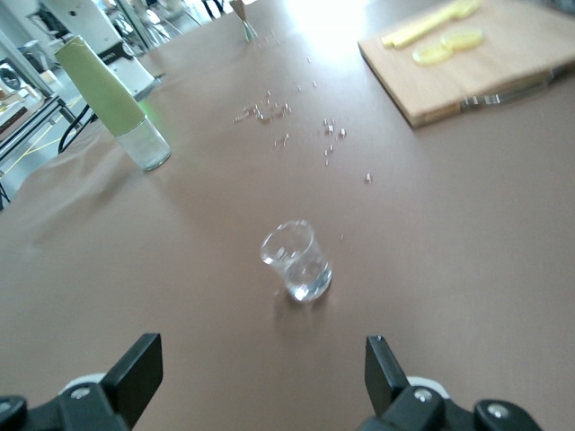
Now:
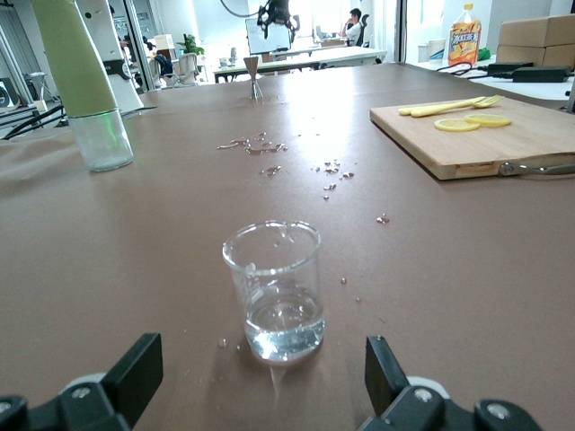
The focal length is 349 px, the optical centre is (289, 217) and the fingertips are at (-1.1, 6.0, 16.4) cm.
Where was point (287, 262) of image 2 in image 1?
[300, 246]
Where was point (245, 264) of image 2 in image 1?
[277, 250]
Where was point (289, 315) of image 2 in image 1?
[310, 271]
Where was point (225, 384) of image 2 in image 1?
[282, 318]
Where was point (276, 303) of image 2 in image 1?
[300, 265]
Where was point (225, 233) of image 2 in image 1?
[260, 213]
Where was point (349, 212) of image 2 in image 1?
[343, 176]
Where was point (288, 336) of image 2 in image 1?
[312, 284]
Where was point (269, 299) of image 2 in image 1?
[296, 265]
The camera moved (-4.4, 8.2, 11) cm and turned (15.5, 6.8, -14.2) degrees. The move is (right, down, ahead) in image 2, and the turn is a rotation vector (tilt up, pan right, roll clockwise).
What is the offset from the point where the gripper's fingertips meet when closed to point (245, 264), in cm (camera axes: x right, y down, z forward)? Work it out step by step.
Same point in image 1: (277, 250)
Lens distortion: small
Corrected for the turn = (277, 250) rotated by (-15.5, -6.8, 14.2) degrees = (213, 341)
Disparity in y = 341 - 264 = 77 px
Pixels from centre = 341 - 217 = 124 px
Depth = (focal length · move down - pixels from centre · move ahead) / disparity = (349 · 8.2 - 124 · 11) / 77 = (2861.8 - 1364) / 77 = 1497.8 / 77 = 19.5 cm
Right of the camera = (x - centre x) · depth / focal length = (245 - 289) · 19.5 / 349 = -2.5 cm
Down from the camera = (y - centre y) · depth / focal length = (264 - 217) · 19.5 / 349 = 2.6 cm
From the fingertips = (right, down, depth) - fingertips = (-2.5, 2.6, 19.5) - (-1.1, 6.0, 16.4) = (-1.4, -3.4, 3.1) cm
Is that point where the fingertips would close? no
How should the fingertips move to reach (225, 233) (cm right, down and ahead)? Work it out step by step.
Same point in image 1: (260, 213)
Lens distortion: small
Corrected for the turn = (260, 213) rotated by (-15.5, -6.8, 14.2) degrees = (206, 297)
Disparity in y = 297 - 233 = 64 px
Pixels from centre = 297 - 217 = 80 px
Depth = (focal length · move down - pixels from centre · move ahead) / disparity = (349 · 8.2 - 80 · 11) / 64 = (2861.8 - 880) / 64 = 1981.8 / 64 = 31.0 cm
Right of the camera = (x - centre x) · depth / focal length = (225 - 289) · 31.0 / 349 = -5.7 cm
Down from the camera = (y - centre y) · depth / focal length = (233 - 217) · 31.0 / 349 = 1.4 cm
From the fingertips = (right, down, depth) - fingertips = (-5.7, 1.4, 31.0) - (-1.1, 6.0, 16.4) = (-4.6, -4.6, 14.6) cm
Is that point where the fingertips would close? no
